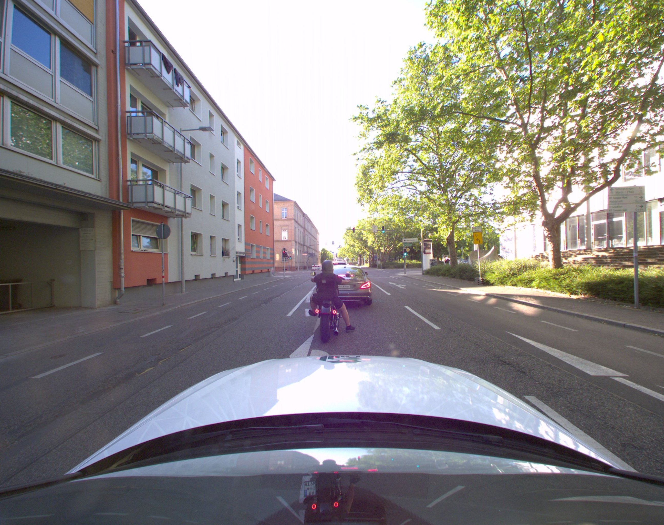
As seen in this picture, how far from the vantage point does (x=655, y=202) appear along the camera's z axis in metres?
17.8

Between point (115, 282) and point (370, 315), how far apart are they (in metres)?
9.78

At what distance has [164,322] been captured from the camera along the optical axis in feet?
22.9

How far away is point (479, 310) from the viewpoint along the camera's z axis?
785 cm

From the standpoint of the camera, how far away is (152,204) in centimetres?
1000

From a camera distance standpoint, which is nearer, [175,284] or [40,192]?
[40,192]

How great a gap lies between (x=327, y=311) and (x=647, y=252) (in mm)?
19255

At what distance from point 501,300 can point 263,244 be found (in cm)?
2317

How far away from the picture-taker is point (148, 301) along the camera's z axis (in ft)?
34.2

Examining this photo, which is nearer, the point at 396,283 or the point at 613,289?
the point at 613,289

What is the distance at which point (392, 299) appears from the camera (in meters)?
10.2

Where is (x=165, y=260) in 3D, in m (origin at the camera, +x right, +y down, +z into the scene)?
(-8.31, -0.04, 12.08)

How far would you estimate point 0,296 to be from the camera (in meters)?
8.39

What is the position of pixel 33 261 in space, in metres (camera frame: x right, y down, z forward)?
(-11.08, 0.02, 9.09)

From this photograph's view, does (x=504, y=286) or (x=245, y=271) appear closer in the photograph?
(x=504, y=286)

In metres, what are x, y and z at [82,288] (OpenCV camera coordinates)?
(-9.11, 0.96, 8.89)

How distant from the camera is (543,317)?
6843 millimetres

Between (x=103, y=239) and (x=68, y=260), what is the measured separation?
4.65 ft

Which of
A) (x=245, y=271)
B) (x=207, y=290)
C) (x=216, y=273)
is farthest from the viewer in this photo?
(x=245, y=271)

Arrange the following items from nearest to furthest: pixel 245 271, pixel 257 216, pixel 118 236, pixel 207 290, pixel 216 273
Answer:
pixel 118 236
pixel 207 290
pixel 216 273
pixel 245 271
pixel 257 216

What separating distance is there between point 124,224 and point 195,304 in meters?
4.09

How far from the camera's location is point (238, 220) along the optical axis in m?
21.1

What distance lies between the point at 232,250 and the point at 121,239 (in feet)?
33.3
